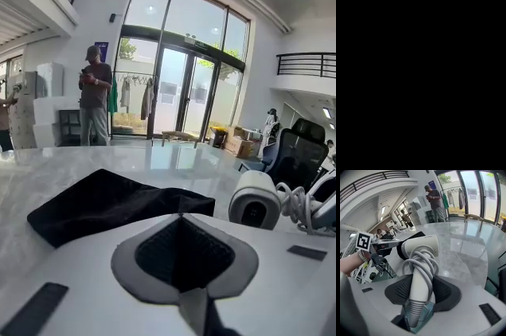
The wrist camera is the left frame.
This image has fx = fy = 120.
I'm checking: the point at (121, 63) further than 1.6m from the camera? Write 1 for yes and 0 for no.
1
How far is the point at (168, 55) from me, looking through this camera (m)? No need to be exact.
2.09
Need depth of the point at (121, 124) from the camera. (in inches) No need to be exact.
109
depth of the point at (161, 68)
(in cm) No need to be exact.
224
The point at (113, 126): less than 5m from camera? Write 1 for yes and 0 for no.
1
